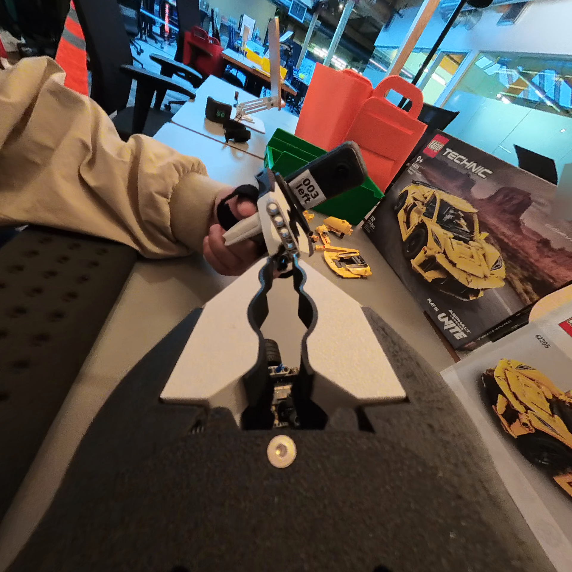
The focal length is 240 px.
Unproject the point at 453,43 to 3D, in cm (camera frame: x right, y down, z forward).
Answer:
(327.4, -473.7, 469.7)

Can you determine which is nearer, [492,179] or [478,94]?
[492,179]

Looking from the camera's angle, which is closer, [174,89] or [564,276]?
[564,276]

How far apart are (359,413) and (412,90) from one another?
897mm

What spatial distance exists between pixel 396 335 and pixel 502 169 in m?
0.508

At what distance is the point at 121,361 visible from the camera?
20.8cm

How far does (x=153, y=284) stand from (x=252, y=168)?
502mm

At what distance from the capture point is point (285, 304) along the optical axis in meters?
0.338

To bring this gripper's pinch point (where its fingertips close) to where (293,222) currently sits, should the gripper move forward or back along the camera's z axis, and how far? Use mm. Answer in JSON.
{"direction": "forward", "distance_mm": 68}

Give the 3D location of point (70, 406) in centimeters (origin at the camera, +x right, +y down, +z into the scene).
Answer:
(-15.6, 8.8, 17.4)

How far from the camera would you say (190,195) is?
0.907ft

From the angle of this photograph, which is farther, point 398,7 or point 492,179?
point 398,7

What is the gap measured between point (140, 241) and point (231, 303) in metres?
0.237

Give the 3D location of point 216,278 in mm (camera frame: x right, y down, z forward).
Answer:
(-93, -9, 320)

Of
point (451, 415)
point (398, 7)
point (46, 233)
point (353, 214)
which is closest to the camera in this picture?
point (451, 415)

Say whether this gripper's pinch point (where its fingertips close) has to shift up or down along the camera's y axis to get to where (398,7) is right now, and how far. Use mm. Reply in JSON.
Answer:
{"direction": "up", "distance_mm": 5625}

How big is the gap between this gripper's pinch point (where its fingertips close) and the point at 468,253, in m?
0.432

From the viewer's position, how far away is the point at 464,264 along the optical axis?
43.3 centimetres

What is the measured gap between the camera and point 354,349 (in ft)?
0.254

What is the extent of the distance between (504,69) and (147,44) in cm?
595.8

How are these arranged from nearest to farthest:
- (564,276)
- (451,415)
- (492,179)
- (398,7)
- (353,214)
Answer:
(451,415) < (564,276) < (492,179) < (353,214) < (398,7)

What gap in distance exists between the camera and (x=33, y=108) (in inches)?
9.15

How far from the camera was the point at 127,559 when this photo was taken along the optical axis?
37mm

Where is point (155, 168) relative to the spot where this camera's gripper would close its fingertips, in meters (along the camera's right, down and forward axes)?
(-0.143, -0.114, 0.112)

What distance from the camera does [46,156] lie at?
238 mm

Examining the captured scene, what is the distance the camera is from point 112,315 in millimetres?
231
